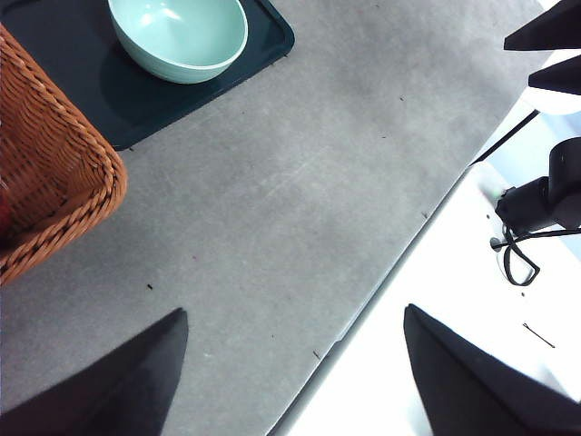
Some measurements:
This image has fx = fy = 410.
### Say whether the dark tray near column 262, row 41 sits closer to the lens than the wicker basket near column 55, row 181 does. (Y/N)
N

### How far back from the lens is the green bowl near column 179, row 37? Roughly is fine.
42cm

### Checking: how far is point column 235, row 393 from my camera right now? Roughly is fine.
33cm

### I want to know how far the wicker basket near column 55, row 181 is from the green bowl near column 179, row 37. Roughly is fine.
20cm

